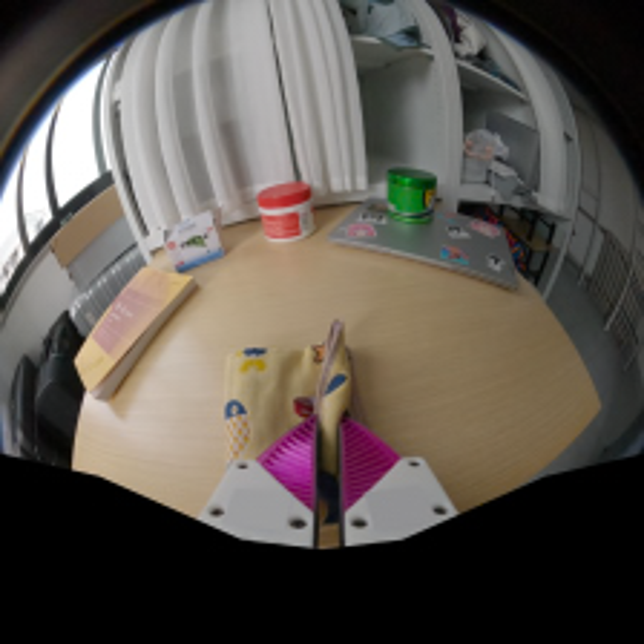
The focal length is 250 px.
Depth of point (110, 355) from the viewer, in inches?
Around 9.8 in.

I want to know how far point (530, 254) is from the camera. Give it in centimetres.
Approximately 102.6 cm.

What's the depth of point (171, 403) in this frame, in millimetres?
About 222 mm from the camera.

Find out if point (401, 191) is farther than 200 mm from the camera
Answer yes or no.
Yes

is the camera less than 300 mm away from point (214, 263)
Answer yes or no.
No

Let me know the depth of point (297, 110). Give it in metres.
Somewhere near 0.322 m.

